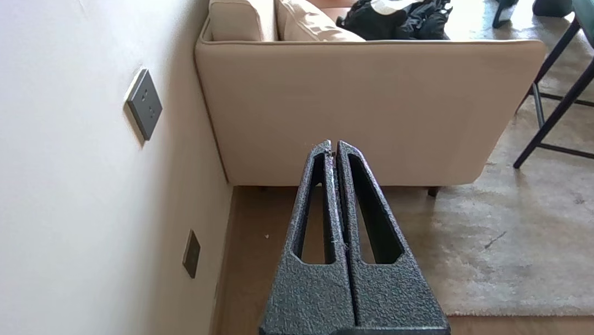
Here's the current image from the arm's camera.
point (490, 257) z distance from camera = 118 centimetres
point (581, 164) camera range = 144 centimetres
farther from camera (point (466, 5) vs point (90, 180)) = point (466, 5)
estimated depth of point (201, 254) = 90 centimetres
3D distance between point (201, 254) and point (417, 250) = 72 centimetres
